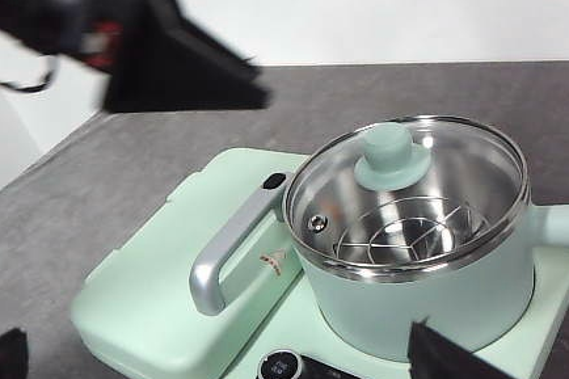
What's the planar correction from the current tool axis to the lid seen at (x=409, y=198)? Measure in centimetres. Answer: It's 12.3 cm right and 6.2 cm down in the gripper's frame.
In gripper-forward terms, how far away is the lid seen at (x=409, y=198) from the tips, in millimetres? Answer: The lid seen at (x=409, y=198): 252 mm.
